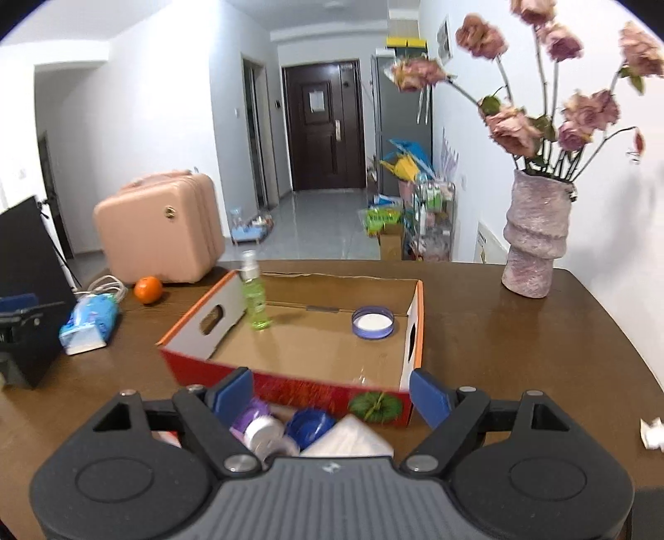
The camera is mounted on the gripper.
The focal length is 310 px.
From the green spray bottle at column 255, row 299 to the blue tissue pack at column 89, row 322 it is 34.8 cm.
Between the open cardboard box at column 182, row 337 and the purple lid at column 372, row 322, the one closer to the camera is the open cardboard box.
Pixel column 247, row 77 has a depth from the camera of 292.0 cm.
In this photo, of the blue tissue pack at column 89, row 322 and the pink case at column 157, row 232, the one closer to the camera is the blue tissue pack.
Measured from the camera, the closer of pixel column 242, row 136 and the green spray bottle at column 255, row 299 is the green spray bottle at column 255, row 299.
Between the blue lid at column 309, row 423 and the white packet at column 353, row 435, the greater distance from the camera belongs to the blue lid.
The purple-and-white jar at column 259, row 428 has a depth from the camera of 29.3 cm.
